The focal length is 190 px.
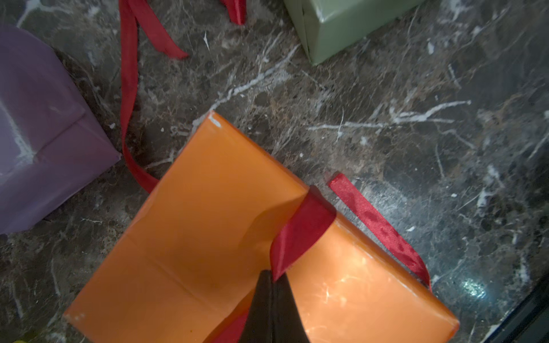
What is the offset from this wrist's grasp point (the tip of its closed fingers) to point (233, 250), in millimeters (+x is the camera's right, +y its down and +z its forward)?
(-21, -11, 8)

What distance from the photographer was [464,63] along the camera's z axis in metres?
0.201

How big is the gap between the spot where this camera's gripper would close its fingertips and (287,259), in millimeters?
13

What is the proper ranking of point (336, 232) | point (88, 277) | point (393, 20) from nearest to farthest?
point (336, 232) → point (393, 20) → point (88, 277)

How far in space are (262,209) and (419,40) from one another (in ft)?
0.783

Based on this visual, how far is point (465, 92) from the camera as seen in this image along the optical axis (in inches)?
7.96

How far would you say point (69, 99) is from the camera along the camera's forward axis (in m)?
0.188

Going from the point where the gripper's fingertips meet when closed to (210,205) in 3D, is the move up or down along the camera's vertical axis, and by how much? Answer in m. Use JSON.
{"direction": "up", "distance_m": 0.034}

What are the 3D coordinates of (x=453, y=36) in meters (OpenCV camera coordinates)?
(0.190, -0.132, 0.200)

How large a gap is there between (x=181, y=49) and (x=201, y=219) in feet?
0.621

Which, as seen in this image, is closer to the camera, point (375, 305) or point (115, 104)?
point (375, 305)

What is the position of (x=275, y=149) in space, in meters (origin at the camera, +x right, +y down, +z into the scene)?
(0.004, -0.023, 0.210)

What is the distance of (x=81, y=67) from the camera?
21.2 cm

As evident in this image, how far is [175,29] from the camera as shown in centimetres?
20.7

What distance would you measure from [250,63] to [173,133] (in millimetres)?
111

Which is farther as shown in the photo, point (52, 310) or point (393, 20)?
point (52, 310)

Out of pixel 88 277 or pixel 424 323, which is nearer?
pixel 424 323

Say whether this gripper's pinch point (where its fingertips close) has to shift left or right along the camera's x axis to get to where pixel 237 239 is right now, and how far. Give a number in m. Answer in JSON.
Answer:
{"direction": "left", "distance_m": 0.019}

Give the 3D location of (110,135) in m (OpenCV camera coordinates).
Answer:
(-0.181, -0.037, 0.214)

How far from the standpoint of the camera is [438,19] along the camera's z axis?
0.655ft

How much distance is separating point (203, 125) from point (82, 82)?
0.721ft

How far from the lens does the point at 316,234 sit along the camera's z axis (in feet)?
0.313

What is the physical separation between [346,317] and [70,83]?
317 millimetres

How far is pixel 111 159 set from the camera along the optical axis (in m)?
0.204

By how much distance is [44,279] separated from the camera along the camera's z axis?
224 mm

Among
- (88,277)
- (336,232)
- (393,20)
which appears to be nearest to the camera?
(336,232)

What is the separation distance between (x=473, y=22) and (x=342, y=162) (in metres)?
0.190
